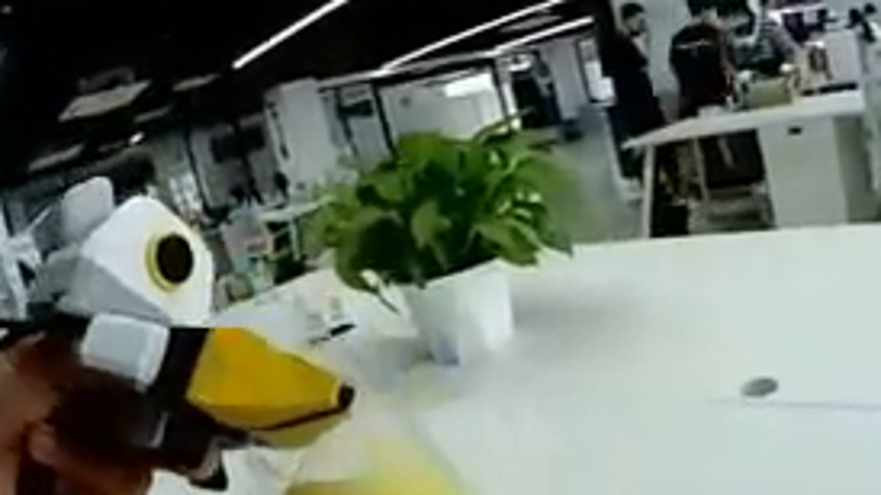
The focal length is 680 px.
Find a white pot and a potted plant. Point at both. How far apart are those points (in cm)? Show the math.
White pot: pixel (464, 316), depth ≈ 92.6 cm
Potted plant: pixel (448, 213), depth ≈ 87.3 cm
Offset across the image ≈ 13.7 cm
Depth offset = 92.6 - 87.3 = 5.3 cm
Distance = √(offset across the image² + depth offset²) = √(13.7² + 5.3²) = 14.7 cm
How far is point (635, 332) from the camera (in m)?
0.886
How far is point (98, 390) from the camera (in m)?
0.225
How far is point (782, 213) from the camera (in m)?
3.213
